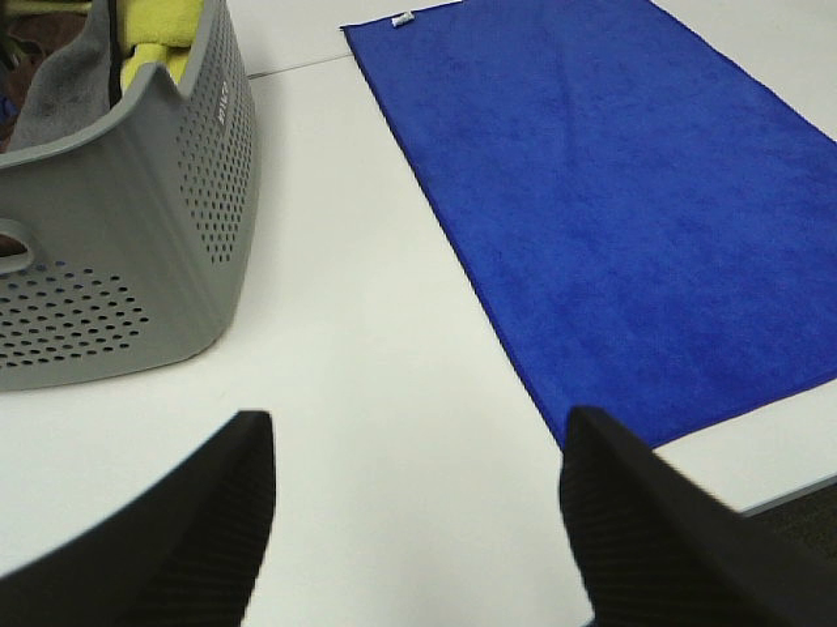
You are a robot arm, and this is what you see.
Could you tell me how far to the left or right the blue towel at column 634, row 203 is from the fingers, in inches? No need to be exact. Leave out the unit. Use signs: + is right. 7
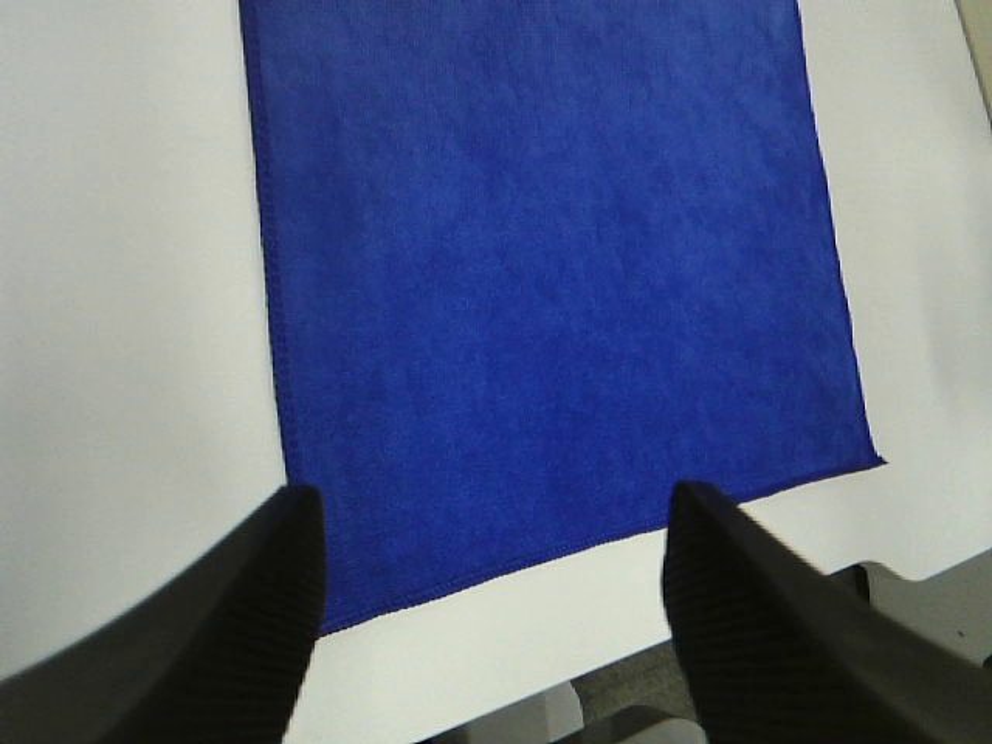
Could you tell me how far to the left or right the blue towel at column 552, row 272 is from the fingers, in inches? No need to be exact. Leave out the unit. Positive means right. 1
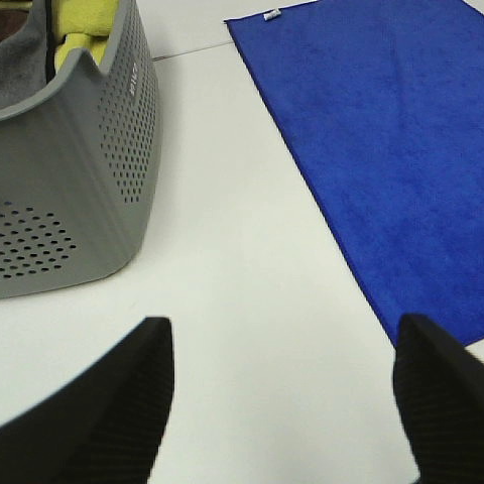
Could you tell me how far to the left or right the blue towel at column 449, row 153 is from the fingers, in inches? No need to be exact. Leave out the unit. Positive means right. 7
